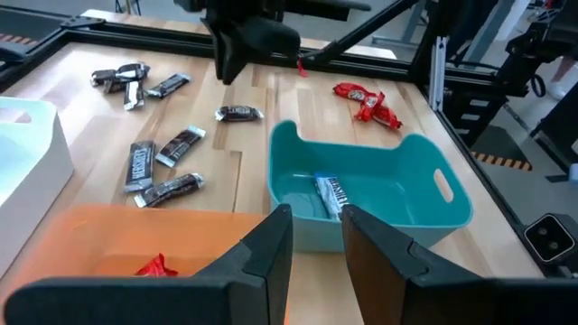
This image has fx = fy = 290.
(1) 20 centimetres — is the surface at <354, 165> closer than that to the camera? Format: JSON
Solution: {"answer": false}
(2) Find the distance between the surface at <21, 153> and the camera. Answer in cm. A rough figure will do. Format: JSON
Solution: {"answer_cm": 34}
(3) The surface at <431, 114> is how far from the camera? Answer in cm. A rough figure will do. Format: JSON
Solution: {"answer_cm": 57}
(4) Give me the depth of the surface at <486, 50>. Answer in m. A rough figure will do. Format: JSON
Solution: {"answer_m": 2.24}
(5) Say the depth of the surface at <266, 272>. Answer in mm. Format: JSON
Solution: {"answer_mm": 60}
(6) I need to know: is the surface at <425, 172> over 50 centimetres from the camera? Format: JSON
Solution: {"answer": false}
